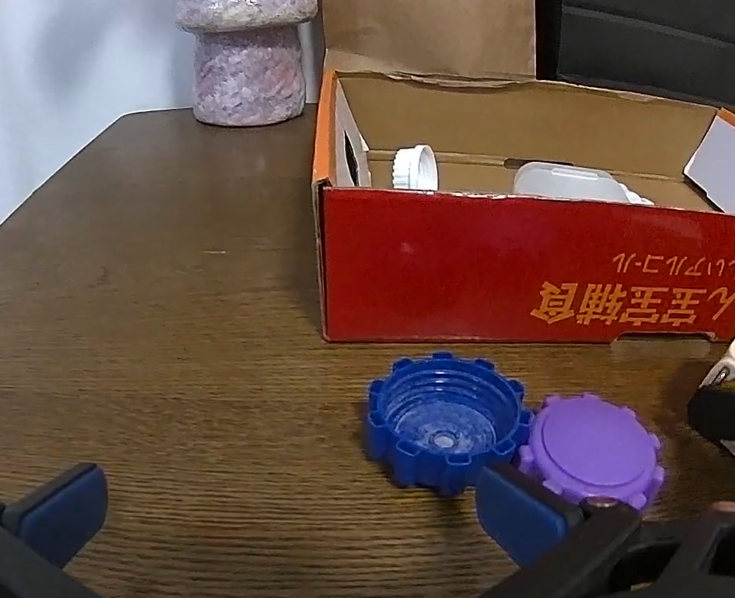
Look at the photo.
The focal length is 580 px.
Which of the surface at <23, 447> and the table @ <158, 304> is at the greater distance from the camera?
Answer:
table @ <158, 304>
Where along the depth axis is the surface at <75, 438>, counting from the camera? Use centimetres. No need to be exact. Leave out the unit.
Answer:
19
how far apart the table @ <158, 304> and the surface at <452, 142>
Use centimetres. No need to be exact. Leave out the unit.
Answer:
26
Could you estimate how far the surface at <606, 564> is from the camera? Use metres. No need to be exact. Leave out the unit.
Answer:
0.08
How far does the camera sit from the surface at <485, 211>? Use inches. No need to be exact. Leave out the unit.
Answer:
8
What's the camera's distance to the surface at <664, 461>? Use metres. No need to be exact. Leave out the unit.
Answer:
0.19
